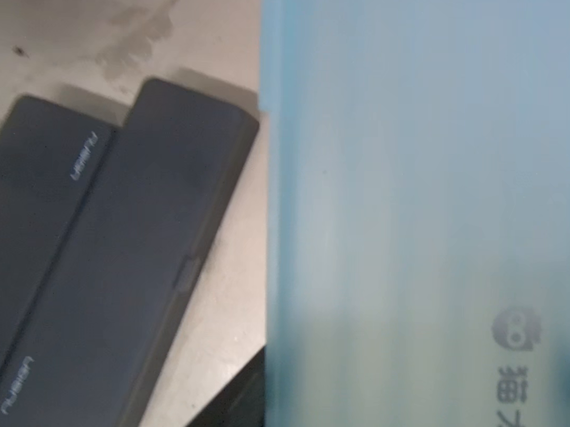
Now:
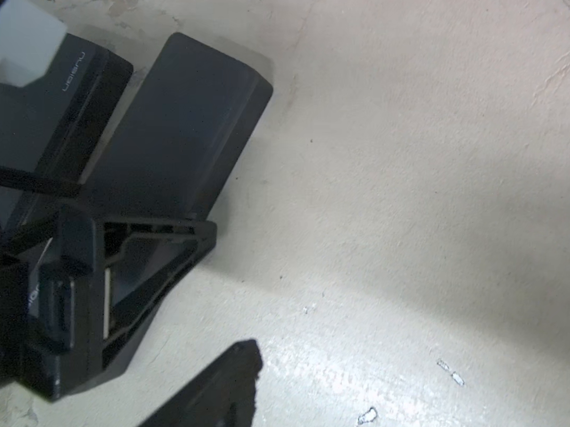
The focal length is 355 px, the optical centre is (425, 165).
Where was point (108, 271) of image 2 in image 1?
moved
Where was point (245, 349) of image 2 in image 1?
on the gripper
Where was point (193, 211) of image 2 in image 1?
moved
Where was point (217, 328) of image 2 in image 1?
hidden
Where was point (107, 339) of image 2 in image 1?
moved
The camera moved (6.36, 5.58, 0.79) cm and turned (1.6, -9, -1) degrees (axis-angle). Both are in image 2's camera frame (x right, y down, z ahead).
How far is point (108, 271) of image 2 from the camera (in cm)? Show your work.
In image 1: it moved, so can't triangulate
Estimated depth ≈ 14.6 cm
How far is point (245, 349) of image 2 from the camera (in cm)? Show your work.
In image 1: it moves with the camera, so can't triangulate
Estimated depth ≈ 9.0 cm
